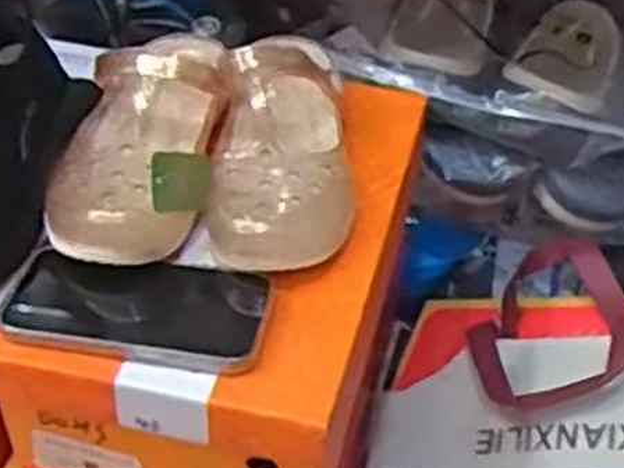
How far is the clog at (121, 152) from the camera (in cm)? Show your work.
Endpoints: (169, 38), (110, 266)
Real span ≈ 14.5 cm
Span in the image = √((169 − 110)² + (266 − 38)²) = 236 px
Focal length ≈ 990 px
Depth = focal length × real span ÷ span in the image = 990 × 14.5 ÷ 236 = 60.8 cm
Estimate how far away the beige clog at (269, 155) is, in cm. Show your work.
Endpoints: (278, 38), (278, 273)
Real span ≈ 15.0 cm
Span in the image = 273 − 38 = 235 px
Depth = focal length × real span ÷ span in the image = 990 × 15.0 ÷ 235 = 63.2 cm
